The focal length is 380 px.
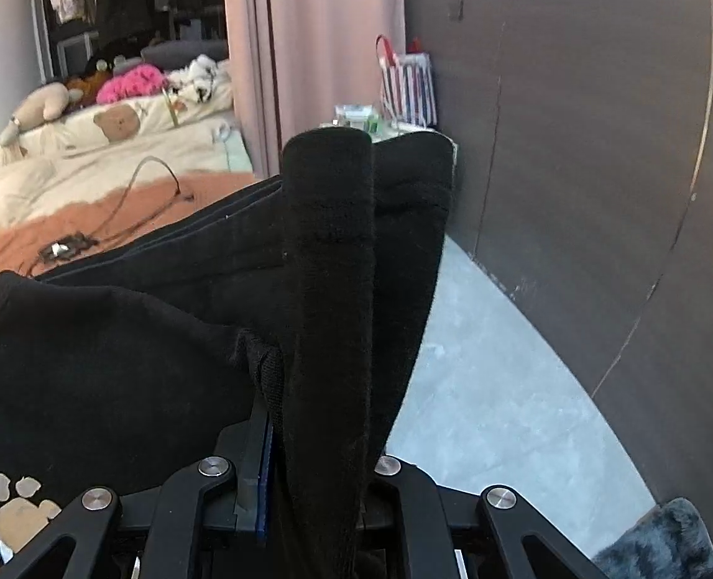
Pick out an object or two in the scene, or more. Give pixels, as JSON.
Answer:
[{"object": "grey floor", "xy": [490, 405]}, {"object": "fluffy rug", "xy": [670, 573]}]

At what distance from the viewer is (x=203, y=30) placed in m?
1.495

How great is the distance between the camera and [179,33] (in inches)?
57.42

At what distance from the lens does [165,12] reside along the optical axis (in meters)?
1.369

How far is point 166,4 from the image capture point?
4.419 feet
